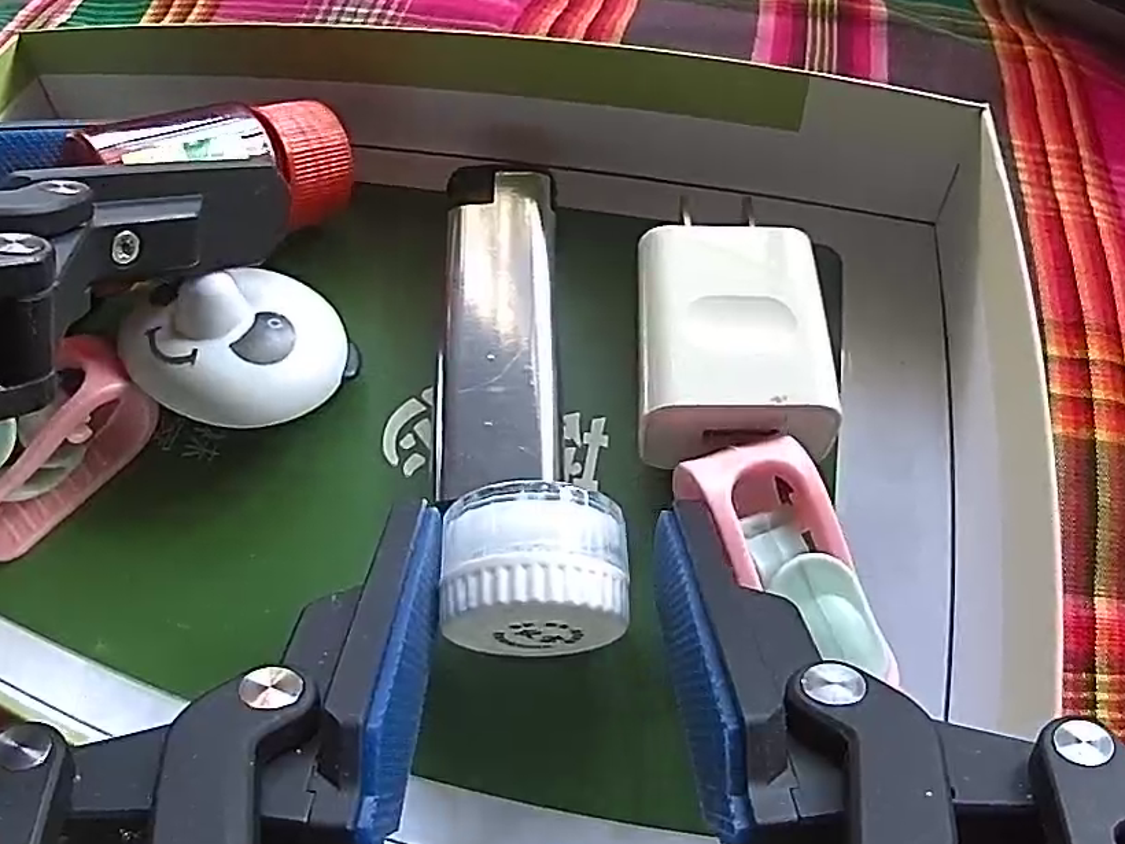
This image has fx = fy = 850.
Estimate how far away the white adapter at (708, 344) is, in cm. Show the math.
Actual size ~ 3.2 cm
Edges: (640, 345), (831, 343)
Apparent size = sqrt((831 - 640)**2 + (345 - 343)**2) = 191 px
Distance = focal length * actual size / apparent size = 850 * 3.2 / 191 = 14.2 cm
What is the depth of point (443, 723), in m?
0.119
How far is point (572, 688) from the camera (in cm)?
12.2
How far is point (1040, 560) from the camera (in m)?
0.098
